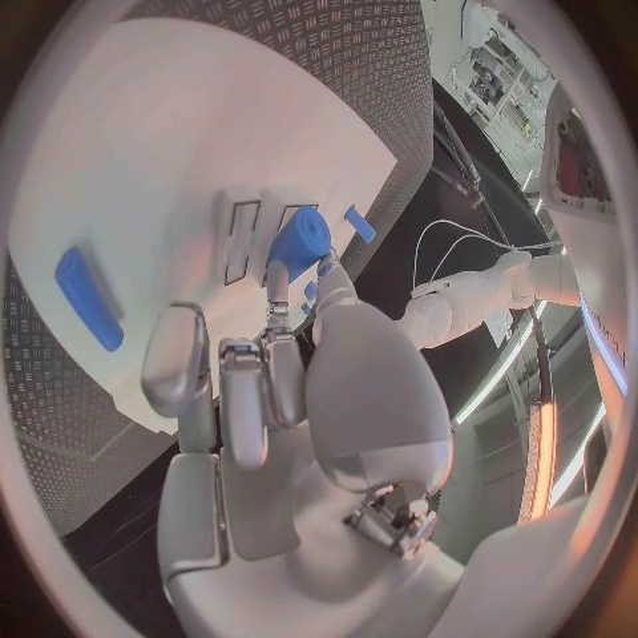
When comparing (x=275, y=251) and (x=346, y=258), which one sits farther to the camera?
(x=346, y=258)

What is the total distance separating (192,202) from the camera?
73 millimetres

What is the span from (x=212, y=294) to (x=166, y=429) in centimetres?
25.7

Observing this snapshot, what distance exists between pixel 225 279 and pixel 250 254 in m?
0.023

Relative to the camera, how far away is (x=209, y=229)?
0.093 metres

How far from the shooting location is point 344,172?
156mm

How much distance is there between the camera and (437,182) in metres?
0.509

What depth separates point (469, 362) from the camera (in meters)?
0.823

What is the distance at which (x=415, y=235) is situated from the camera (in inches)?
25.24

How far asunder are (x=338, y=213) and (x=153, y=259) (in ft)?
0.630

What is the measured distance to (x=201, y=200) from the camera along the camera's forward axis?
3.02 inches

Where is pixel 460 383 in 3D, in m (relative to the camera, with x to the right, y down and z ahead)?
(0.909, 0.320, 0.857)

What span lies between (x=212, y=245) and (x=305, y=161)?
0.081 meters

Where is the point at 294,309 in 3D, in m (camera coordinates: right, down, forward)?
(-0.034, -0.014, 0.333)

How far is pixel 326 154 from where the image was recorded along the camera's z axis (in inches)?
4.83

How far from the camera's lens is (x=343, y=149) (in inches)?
5.19

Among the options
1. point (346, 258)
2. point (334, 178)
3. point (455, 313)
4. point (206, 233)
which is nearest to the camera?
point (206, 233)

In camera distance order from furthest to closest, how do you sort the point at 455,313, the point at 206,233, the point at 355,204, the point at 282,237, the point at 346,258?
the point at 346,258, the point at 455,313, the point at 355,204, the point at 282,237, the point at 206,233

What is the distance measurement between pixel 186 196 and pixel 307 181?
0.094m

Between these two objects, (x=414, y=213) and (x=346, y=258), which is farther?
(x=414, y=213)

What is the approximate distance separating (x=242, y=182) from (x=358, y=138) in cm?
11.9

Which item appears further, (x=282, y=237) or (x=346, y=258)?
(x=346, y=258)

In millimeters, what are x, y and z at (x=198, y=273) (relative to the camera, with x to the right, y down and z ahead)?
(-78, -25, 108)
